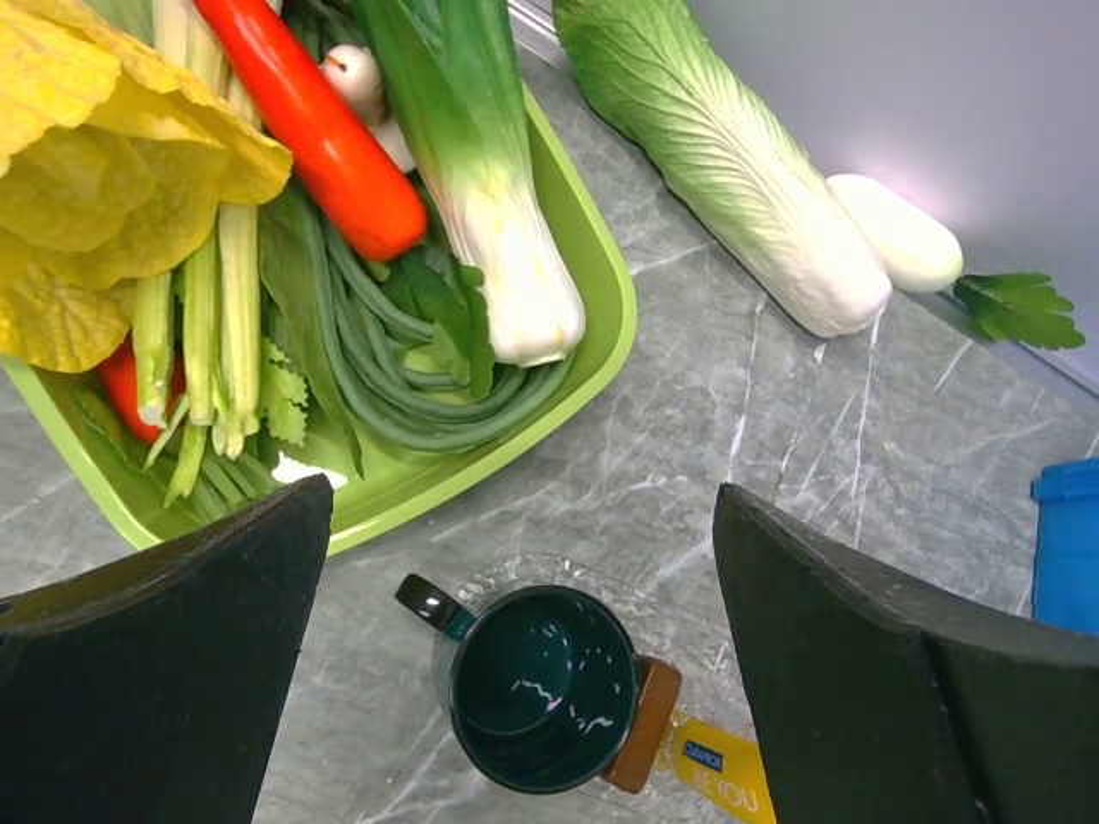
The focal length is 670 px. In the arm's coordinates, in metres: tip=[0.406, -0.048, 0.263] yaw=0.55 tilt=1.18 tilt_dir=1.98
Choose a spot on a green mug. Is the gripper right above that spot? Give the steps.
Green mug: at (543, 668)
Where the gripper would land: (393, 562)
Gap right in the picture ≈ 0.085 m
Gap up in the picture ≈ -0.055 m
Picture right, in the arm's axes = (cos(yaw), sin(yaw)) = (cos(0.55), sin(0.55)) = (0.853, 0.523)
Picture up, in the arm's axes = (-sin(yaw), cos(yaw)) = (-0.523, 0.853)
Move = gap right × picture right + gap up × picture up = 0.085 × (0.853, 0.523) + (-0.055) × (-0.523, 0.853) = (0.101, -0.002) m
Goal = tip + move = (0.406, -0.048) + (0.101, -0.002) = (0.507, -0.050) m
Distance to move = √(0.101² + (-0.002)²) = 0.101 m
Lined up (within 0.02 m)? 0.101 ≥ 0.02, so no
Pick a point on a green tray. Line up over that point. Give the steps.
Green tray: at (356, 522)
Where the gripper would land: (393, 562)
Gap right in the picture ≈ -0.025 m
Gap up in the picture ≈ 0.013 m
Picture right, in the arm's axes = (cos(yaw), sin(yaw)) = (cos(0.55), sin(0.55)) = (0.853, 0.523)
Picture up, in the arm's axes = (-sin(yaw), cos(yaw)) = (-0.523, 0.853)
Move = gap right × picture right + gap up × picture up = -0.025 × (0.853, 0.523) + 0.013 × (-0.523, 0.853) = (-0.028, -0.002) m
Goal = tip + move = (0.406, -0.048) + (-0.028, -0.002) = (0.378, -0.050) m
Distance to move = √((-0.028)² + (-0.002)²) = 0.028 m
Lined up before the move (within 0.02 m)? 0.028 ≥ 0.02, so no
